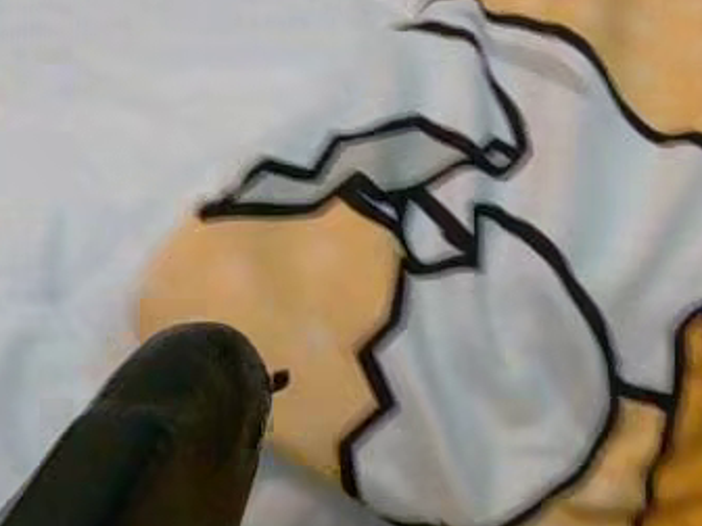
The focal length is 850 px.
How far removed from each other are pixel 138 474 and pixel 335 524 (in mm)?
221

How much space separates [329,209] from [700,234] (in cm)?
12.6

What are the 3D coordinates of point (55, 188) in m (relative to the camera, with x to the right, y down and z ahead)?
(-0.102, -0.025, 0.316)

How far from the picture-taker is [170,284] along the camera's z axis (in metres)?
0.279

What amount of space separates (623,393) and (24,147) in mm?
231

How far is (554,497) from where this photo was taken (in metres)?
0.261

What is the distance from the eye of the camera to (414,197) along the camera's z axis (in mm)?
286

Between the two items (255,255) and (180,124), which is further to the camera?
(180,124)

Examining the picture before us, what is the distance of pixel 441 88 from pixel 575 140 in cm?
5.3

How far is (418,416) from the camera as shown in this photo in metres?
0.259

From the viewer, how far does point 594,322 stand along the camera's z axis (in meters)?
0.271

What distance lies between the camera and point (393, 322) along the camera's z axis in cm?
26.6

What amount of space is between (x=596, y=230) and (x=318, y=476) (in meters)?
0.123

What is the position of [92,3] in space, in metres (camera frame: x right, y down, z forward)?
(-0.112, -0.114, 0.398)

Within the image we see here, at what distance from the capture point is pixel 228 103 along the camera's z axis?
34.5cm

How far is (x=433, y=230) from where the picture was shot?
28.0 cm

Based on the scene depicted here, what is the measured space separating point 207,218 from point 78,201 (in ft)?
0.190

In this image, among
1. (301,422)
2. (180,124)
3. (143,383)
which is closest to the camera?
(143,383)

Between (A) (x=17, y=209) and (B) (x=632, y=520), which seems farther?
(A) (x=17, y=209)

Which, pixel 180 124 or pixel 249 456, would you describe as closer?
pixel 249 456

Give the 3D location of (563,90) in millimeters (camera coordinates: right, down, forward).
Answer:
(78, -64, 311)

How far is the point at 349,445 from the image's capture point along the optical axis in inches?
10.16

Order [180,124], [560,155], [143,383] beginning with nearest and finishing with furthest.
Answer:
1. [143,383]
2. [560,155]
3. [180,124]
